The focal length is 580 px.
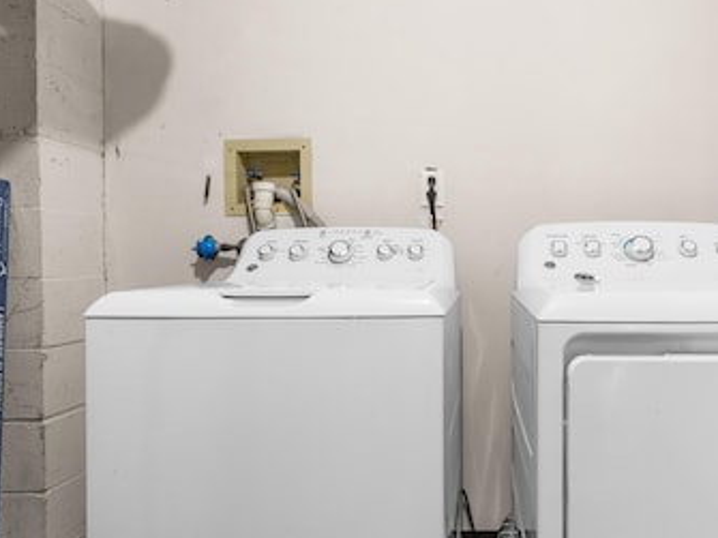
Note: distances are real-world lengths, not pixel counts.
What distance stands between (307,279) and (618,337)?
83 cm

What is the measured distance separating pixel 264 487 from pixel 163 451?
172mm

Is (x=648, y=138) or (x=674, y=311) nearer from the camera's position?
(x=674, y=311)

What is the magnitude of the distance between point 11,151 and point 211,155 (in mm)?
464

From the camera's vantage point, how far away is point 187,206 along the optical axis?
1857mm

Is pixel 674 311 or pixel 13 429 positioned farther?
pixel 13 429

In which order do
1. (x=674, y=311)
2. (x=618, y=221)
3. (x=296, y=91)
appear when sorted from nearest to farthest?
1. (x=674, y=311)
2. (x=618, y=221)
3. (x=296, y=91)

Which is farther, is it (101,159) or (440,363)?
(101,159)

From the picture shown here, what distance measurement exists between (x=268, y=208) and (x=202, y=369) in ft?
2.53

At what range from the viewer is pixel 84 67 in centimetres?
181

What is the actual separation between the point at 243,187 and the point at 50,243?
50 centimetres

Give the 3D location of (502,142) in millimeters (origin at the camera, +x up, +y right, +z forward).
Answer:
(373, 428, 1654)

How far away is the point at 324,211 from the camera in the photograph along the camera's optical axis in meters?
1.77

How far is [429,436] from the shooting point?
0.93 m

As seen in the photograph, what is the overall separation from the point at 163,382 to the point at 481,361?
0.95 meters

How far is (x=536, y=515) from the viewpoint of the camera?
2.75 feet

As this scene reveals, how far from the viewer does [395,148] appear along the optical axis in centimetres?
172

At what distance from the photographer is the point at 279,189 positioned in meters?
1.75

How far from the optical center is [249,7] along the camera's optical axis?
1798 millimetres

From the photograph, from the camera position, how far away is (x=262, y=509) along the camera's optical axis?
3.21ft

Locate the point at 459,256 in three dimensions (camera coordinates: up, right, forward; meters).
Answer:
(0.04, 0.31, 1.69)

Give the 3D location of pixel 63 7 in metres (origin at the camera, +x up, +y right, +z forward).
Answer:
(0.70, -0.76, 1.73)

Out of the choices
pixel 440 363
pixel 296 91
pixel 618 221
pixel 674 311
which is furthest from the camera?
pixel 296 91
